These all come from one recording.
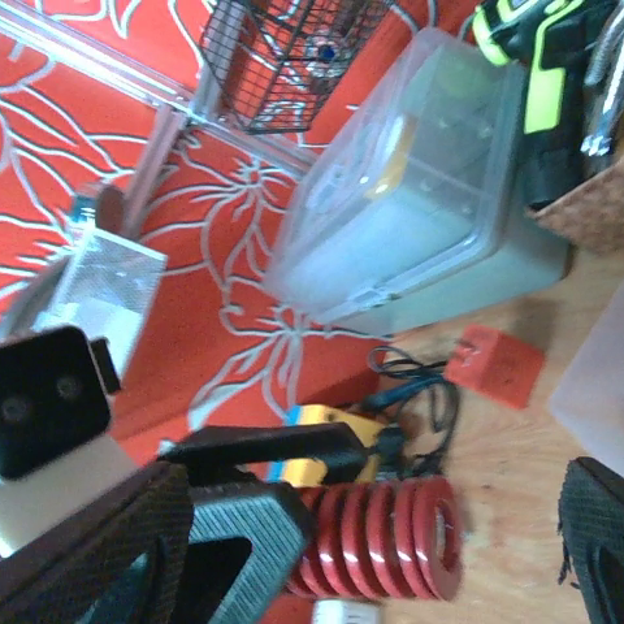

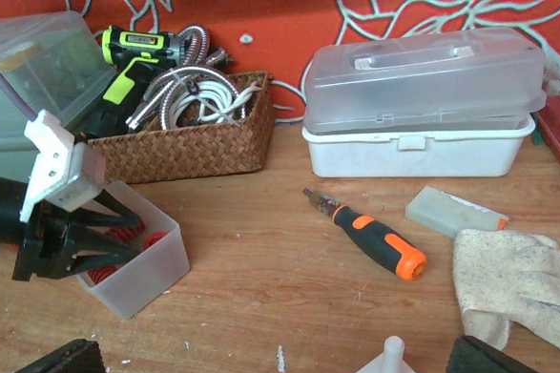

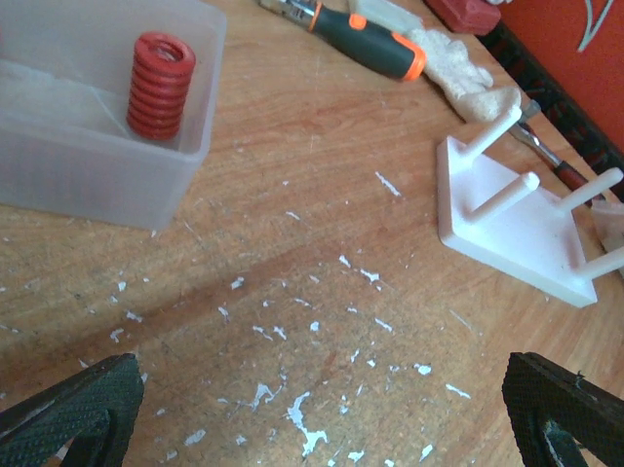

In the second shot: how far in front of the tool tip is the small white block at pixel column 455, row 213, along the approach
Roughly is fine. approx. 31 centimeters
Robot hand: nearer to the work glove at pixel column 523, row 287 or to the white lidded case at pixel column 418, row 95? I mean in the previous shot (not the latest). the work glove
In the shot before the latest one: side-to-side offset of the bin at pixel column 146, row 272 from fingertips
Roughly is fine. left 13 centimeters
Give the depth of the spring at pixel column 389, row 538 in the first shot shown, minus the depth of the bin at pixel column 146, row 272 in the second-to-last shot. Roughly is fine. -26 centimeters
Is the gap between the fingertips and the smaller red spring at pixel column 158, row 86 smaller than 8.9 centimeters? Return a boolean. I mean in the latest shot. false
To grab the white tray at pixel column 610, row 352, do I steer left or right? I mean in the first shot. right
